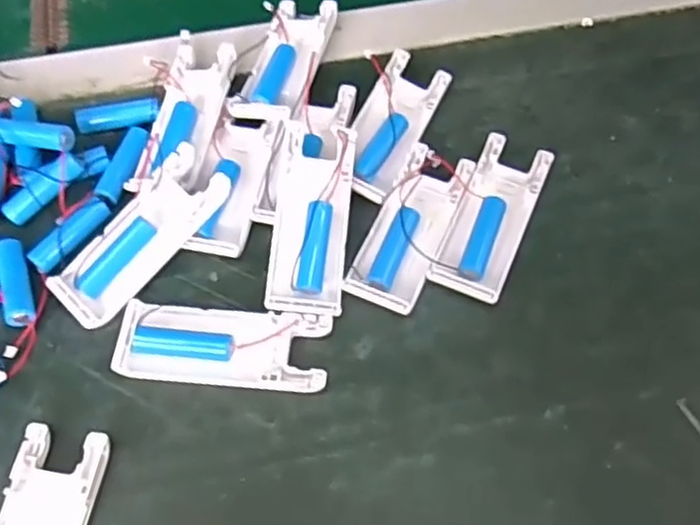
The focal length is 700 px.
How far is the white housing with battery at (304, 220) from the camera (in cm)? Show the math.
Edges: (338, 128), (321, 314)
True size: about 10.2 cm
Size in pixels = sqrt((338 - 321)^2 + (314 - 128)^2) = 187 px
Distance from the camera = focal length * true size / size in pixels = 700 * 10.2 / 187 = 38.2 cm
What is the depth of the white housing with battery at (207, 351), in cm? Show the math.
Edges: (112, 356), (327, 375)
True size: about 11.0 cm
Size in pixels = sqrt((327 - 112)^2 + (375 - 356)^2) = 216 px
Distance from the camera = focal length * true size / size in pixels = 700 * 11.0 / 216 = 35.6 cm
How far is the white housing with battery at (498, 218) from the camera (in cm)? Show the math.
Edges: (504, 134), (444, 287)
True size: about 9.2 cm
Size in pixels = sqrt((504 - 444)^2 + (287 - 134)^2) = 164 px
Distance from the camera = focal length * true size / size in pixels = 700 * 9.2 / 164 = 39.3 cm
